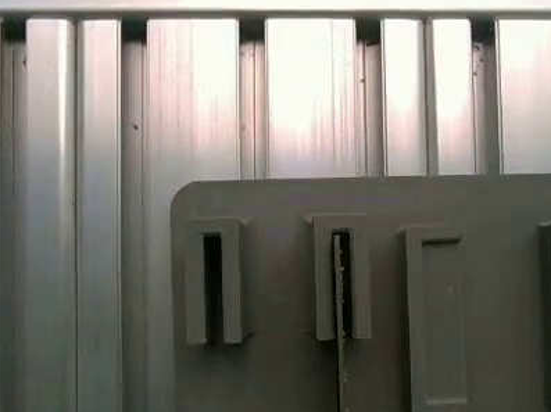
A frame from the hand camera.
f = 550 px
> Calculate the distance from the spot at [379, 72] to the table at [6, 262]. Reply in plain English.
The distance from the spot at [379, 72] to the table at [6, 262] is 14.2 centimetres.
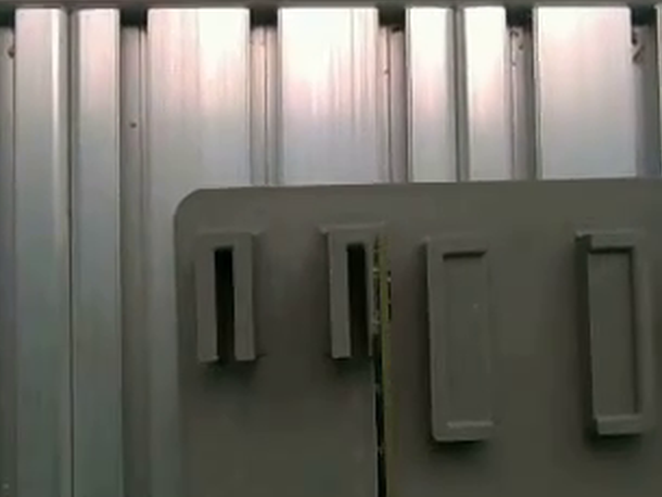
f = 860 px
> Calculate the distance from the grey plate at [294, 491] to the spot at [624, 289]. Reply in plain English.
The distance from the grey plate at [294, 491] to the spot at [624, 289] is 11.3 centimetres.
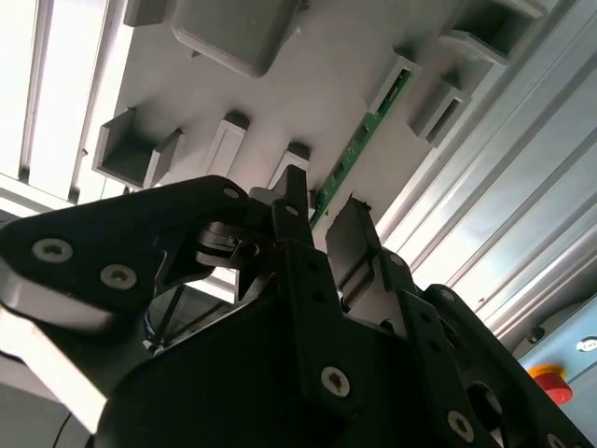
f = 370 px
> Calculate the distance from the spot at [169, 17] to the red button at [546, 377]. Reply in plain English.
The distance from the spot at [169, 17] to the red button at [546, 377] is 39.8 centimetres.
